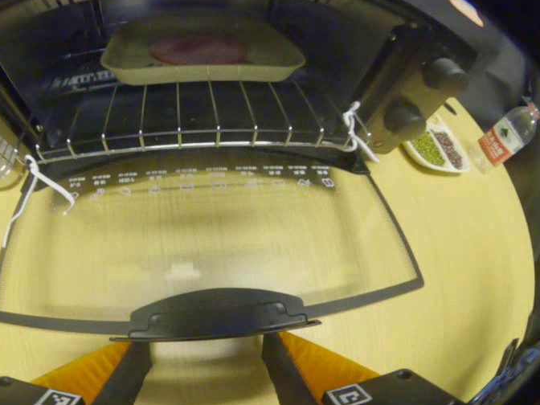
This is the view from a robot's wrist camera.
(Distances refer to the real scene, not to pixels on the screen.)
The Euclidean distance from pixel (413, 167) to pixel (379, 130) measures 12 cm.
The distance between the lens and the door handle at (215, 314) is 11 cm.
The z-distance from the camera to pixel (391, 104) is 18 cm.
Looking through the camera, the tray at (202, 59) is about 18 cm away.
Checking pixel (413, 167) against pixel (210, 257), the one with less depth is pixel (210, 257).
From the viewpoint of this photo, pixel (103, 277) is 15 cm away.
The difference in camera distance, pixel (368, 173) minus pixel (349, 321), is 8 cm.
